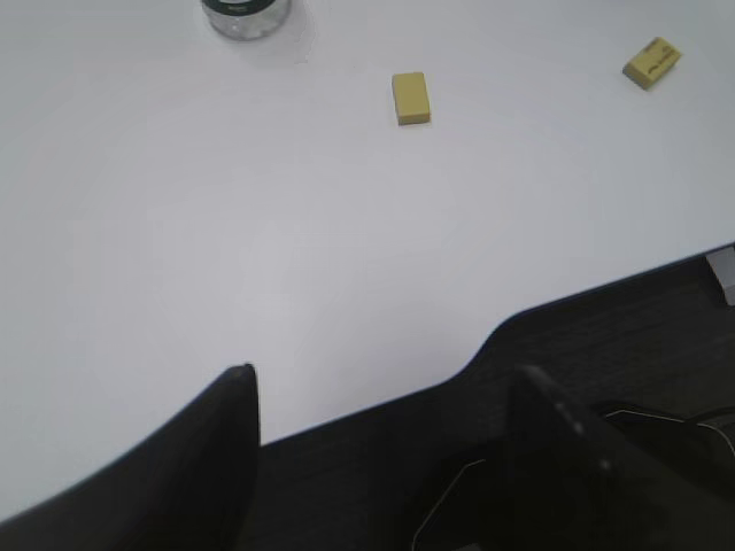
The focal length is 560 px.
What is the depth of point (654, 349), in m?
1.05
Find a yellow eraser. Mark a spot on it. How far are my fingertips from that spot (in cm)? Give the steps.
Where the fingertips would meet: pixel (378, 404), depth: about 12.0 cm
Yellow eraser: pixel (659, 56), depth: about 38.0 cm
Ahead = object depth - fingertip depth = 38.0 - 12.0 = 26.0 cm
Right of the fingertips: about 19.2 cm
Down from the fingertips: about -16.4 cm
Straight-line distance = sqrt(ahead^2 + right^2 + down^2) = sqrt(26.0^2 + 19.2^2 + (-16.4)^2) = 36.2 cm
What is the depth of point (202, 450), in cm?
8.7
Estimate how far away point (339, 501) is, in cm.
96.2
